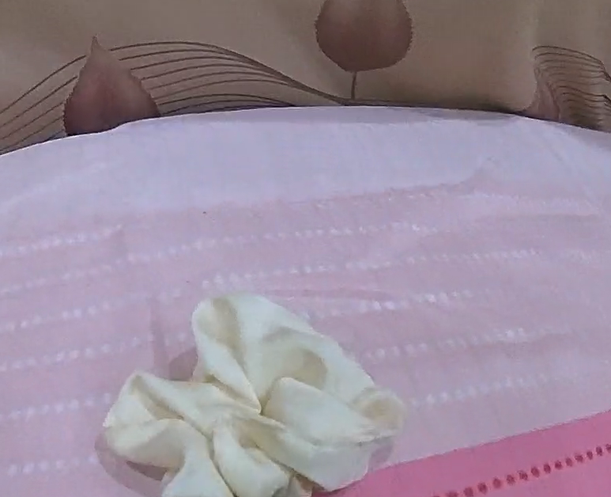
Looking from the camera, how much further away is point (513, 140) than point (104, 158)? Report lengths in inches.

~2.1 inches

What is the distance between the camera and point (397, 88)? Report lengths in inches.

~11.2 inches

Point (270, 247) — depth? Report lengths in inches.

~7.4 inches

What's the distance to point (223, 198) from the camera position? Report lengths in inches.

~8.2 inches

What's the depth to point (570, 446)? Report lengths in inches.

~5.3 inches

Distance of point (462, 457) from camera < 10 inches? (Y/N)

Y

Estimate how far point (104, 158) lies from point (513, 140) in the physical scene. Report lengths in inches.

~9.2 inches

